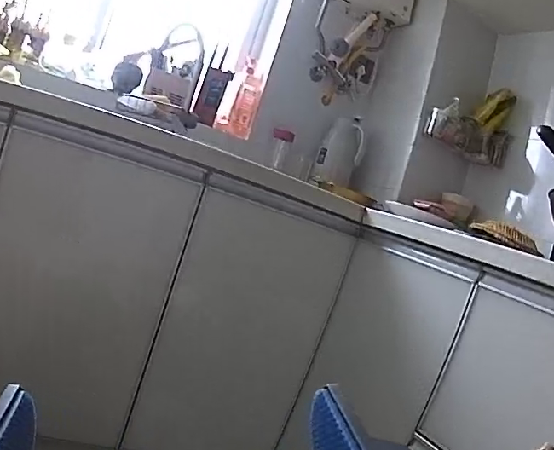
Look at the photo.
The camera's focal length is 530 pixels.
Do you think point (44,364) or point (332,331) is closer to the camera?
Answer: point (44,364)
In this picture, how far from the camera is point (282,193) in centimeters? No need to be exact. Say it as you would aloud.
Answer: one hundred thirteen centimetres
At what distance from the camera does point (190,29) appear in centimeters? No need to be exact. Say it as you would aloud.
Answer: one hundred sixty centimetres
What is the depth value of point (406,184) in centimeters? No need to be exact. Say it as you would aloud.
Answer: one hundred fifty-six centimetres
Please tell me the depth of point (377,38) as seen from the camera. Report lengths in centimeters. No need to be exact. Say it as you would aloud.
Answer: one hundred seventy-two centimetres
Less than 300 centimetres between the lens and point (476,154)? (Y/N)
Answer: Y
